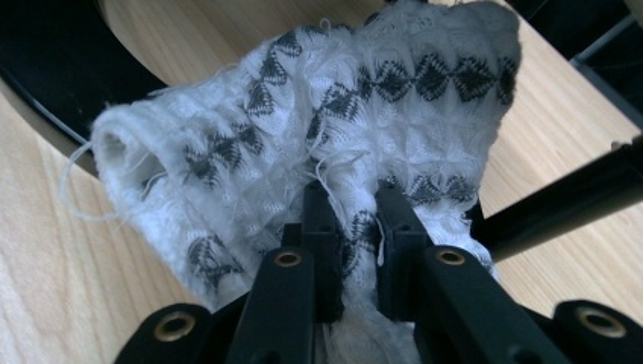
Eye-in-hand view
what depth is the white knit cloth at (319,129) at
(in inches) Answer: Maybe 3.5 in.
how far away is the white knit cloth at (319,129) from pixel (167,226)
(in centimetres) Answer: About 4.5 cm, straight-line.
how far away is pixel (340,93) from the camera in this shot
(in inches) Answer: 3.5 in or so.
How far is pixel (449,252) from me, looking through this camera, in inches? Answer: Approximately 2.7 in.
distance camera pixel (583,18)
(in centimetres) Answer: Roughly 152.9 cm from the viewpoint.
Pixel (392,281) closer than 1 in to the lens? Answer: no
